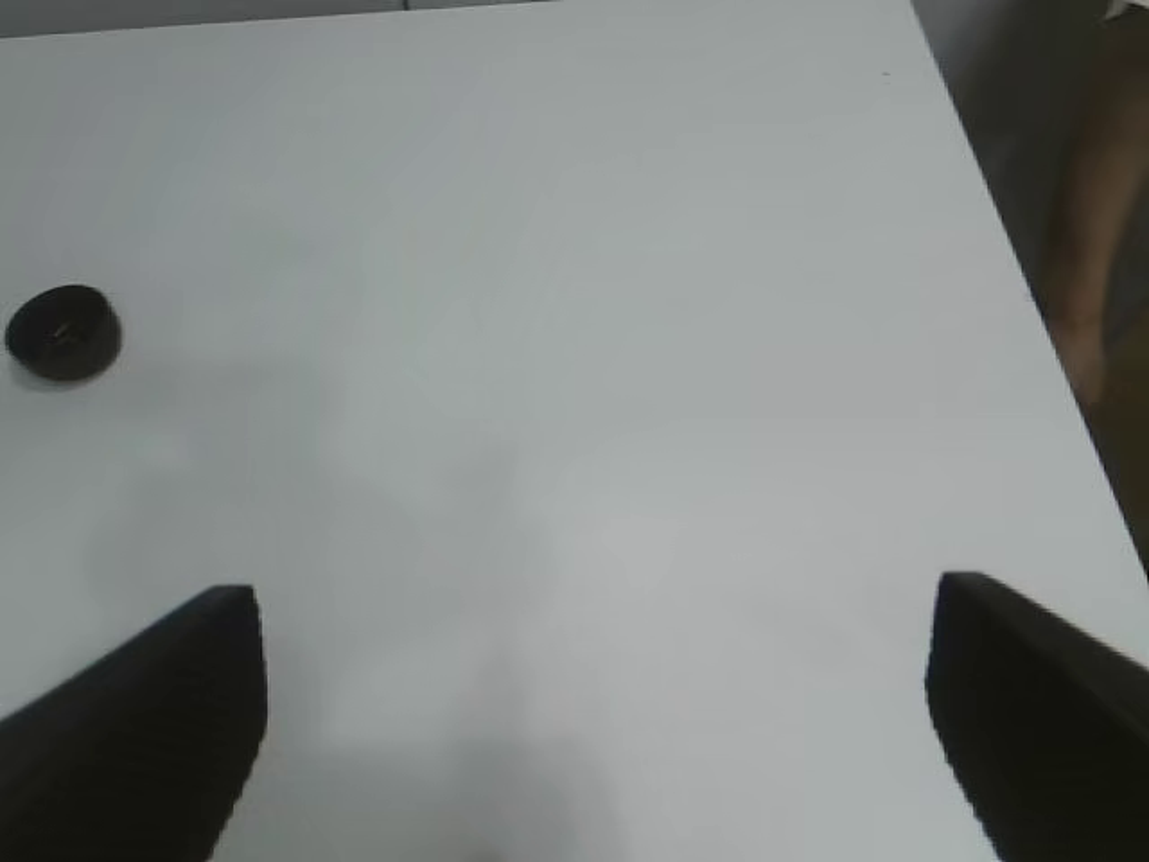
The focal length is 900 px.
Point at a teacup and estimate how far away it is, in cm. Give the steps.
Pixel: (63, 331)
Endpoints: (41, 295), (88, 380)
Size in the image = √((88 − 41)² + (380 − 295)²) = 97 px
Real size ≈ 4.4 cm
Distance = focal length × real size ÷ size in the image = 900 × 4.4 ÷ 97 = 40.8 cm
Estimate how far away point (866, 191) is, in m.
0.50
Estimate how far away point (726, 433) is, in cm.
41.1
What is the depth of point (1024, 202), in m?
1.06
